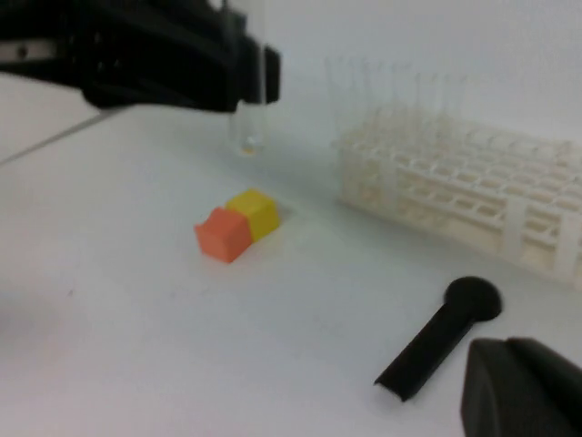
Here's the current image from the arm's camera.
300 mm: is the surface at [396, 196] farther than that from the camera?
yes

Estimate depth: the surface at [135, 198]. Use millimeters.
563 mm

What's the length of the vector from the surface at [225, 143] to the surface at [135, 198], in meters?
0.126 m

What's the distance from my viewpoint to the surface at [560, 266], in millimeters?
384 mm

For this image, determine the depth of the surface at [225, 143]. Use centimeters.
62.8 cm

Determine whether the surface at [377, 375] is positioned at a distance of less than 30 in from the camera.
yes

